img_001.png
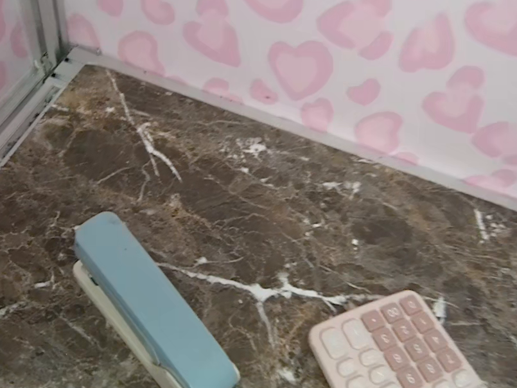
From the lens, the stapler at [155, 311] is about 29.0 centimetres away.
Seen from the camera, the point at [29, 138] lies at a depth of 42.2 centimetres.
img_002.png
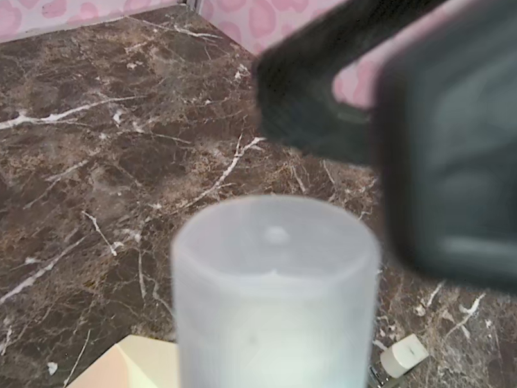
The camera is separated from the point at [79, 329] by 33.5 centimetres.
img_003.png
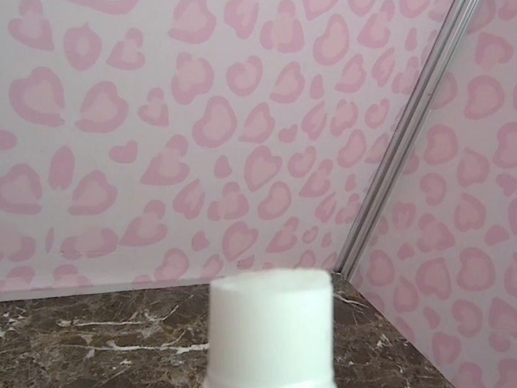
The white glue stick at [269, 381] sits 7.1 centimetres from the camera.
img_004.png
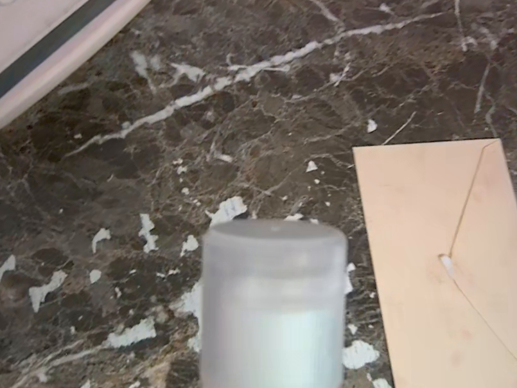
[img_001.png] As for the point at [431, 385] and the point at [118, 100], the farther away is the point at [118, 100].
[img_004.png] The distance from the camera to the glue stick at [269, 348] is 6.6 centimetres.
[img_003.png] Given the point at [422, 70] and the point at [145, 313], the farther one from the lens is the point at [422, 70].
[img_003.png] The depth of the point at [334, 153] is 78.9 centimetres.
